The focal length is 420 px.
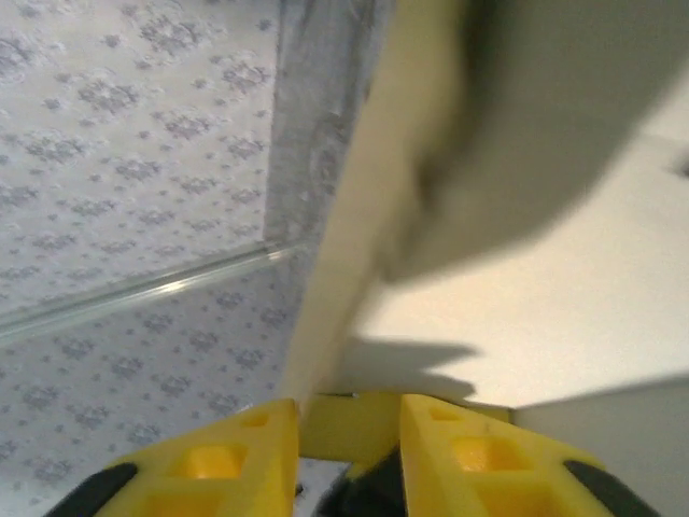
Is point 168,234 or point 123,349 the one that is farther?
point 123,349

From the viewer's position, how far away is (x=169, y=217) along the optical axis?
1.990 ft

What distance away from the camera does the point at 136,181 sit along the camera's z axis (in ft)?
1.663

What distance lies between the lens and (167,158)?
49.4cm

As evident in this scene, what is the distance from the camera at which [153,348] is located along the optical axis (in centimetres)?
72.6

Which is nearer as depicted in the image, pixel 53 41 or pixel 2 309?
pixel 53 41

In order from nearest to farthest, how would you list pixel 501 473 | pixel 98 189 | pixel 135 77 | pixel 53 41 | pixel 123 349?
pixel 501 473
pixel 53 41
pixel 135 77
pixel 98 189
pixel 123 349

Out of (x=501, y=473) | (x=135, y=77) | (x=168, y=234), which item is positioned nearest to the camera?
(x=501, y=473)

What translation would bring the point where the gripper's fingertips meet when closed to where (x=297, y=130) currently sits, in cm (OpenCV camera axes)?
(-5.1, -16.7, 33.7)

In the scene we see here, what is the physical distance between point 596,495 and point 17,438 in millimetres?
827

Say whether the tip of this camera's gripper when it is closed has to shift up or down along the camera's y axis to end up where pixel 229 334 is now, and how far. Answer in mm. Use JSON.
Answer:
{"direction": "down", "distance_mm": 101}

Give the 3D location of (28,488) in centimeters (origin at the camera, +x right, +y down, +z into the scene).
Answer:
(-46.9, 33.9, 61.6)

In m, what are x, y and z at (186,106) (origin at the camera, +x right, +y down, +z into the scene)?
(-0.165, -0.158, 0.433)

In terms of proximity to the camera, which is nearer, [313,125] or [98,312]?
[313,125]

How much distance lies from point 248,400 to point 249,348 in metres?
0.090

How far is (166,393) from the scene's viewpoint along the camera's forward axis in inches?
27.66

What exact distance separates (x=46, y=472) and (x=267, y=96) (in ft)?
2.102

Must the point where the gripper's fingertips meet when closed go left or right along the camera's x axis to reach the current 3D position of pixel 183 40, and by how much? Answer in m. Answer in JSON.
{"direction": "left", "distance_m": 0.144}

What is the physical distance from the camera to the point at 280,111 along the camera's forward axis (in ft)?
1.524

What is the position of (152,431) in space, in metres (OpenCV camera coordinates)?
(-0.314, 0.279, 0.676)

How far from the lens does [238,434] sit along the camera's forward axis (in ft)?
0.243

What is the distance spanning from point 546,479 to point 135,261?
0.724 meters

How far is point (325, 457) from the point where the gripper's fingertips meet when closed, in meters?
0.124

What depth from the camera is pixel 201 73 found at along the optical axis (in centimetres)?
40.4

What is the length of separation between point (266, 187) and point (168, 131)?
20.1cm

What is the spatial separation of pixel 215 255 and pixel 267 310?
140mm

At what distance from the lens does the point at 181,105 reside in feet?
1.407
